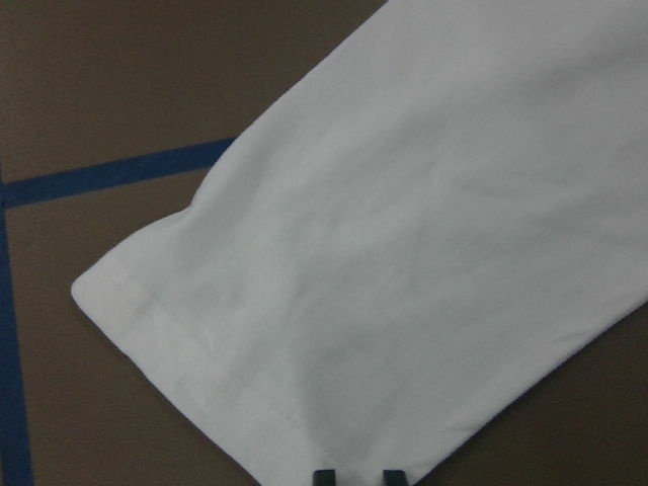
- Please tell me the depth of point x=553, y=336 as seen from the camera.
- Approximately 6.6 inches.
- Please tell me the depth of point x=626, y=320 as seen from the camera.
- Approximately 6.7 inches.
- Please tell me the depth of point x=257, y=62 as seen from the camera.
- Approximately 7.4 inches.
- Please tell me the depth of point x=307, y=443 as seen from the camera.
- Approximately 6.2 inches.
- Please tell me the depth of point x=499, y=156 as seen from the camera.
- Approximately 7.1 inches.
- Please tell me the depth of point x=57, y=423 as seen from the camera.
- Approximately 6.3 inches.
